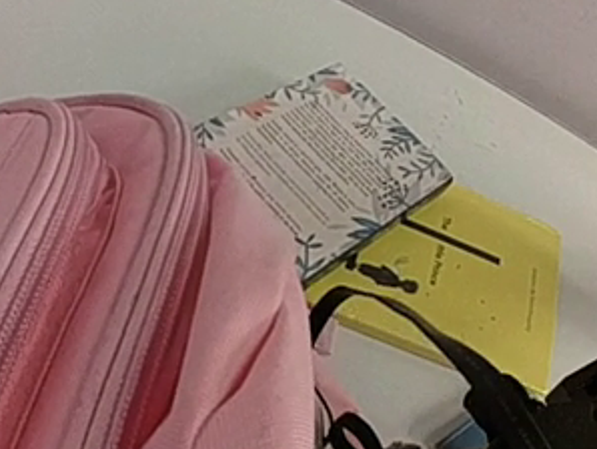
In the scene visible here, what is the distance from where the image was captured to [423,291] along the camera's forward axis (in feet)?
1.498

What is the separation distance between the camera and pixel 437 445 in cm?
40.3

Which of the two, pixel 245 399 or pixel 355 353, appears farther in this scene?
pixel 355 353

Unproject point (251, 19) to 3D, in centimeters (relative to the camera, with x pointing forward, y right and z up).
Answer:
(59.8, -4.2, 18.6)

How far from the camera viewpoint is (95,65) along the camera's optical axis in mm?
519

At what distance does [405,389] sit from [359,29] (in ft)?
1.165

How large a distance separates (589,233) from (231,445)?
0.526 meters

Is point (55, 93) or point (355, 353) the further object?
point (55, 93)

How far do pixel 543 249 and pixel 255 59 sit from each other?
284 mm

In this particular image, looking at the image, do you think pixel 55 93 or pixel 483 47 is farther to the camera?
pixel 483 47

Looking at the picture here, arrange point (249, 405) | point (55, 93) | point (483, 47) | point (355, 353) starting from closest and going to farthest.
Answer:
1. point (249, 405)
2. point (355, 353)
3. point (55, 93)
4. point (483, 47)

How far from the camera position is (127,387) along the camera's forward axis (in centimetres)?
14.7

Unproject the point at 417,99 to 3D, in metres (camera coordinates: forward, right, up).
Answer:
(0.590, 0.105, 0.110)

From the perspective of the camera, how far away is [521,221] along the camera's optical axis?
0.520 metres

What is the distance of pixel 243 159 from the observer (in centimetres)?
44.9

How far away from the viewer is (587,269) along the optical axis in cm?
52.8

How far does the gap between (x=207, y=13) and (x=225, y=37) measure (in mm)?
35

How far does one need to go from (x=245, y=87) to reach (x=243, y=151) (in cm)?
10.9

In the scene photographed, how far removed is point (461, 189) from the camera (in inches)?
20.61

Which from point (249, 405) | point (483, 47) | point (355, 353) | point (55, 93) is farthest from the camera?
point (483, 47)

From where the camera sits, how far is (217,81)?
540 millimetres

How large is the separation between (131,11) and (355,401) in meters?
0.381

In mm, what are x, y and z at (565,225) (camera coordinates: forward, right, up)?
(549, 227, 0)
